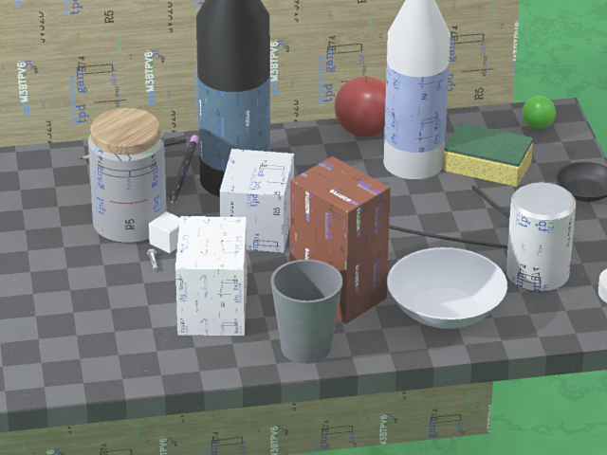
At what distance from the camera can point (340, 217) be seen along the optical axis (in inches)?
100.87

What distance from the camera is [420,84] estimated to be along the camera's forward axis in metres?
2.800

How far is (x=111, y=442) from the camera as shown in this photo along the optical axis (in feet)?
12.117

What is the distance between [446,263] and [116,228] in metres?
0.396

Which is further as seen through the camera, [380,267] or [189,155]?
[189,155]

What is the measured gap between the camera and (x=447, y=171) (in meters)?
2.892

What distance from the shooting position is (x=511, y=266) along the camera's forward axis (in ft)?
8.828

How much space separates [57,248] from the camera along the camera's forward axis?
108.49 inches

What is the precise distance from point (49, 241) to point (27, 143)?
59.8 cm

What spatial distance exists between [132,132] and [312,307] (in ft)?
1.122

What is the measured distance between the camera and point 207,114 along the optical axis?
2.787 m

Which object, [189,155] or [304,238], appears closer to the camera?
[304,238]

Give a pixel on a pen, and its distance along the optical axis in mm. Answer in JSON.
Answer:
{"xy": [183, 168], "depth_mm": 2881}

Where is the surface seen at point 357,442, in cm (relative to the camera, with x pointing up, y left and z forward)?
(-35.2, -8.8, 378.1)

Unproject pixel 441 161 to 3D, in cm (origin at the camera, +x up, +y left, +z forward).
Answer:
(8.3, -17.3, 288.9)

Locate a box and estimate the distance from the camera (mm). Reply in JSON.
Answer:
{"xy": [259, 196], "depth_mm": 2708}

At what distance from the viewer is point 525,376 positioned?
260.6cm

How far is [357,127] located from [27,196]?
426 millimetres

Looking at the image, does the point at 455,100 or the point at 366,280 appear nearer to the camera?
the point at 366,280
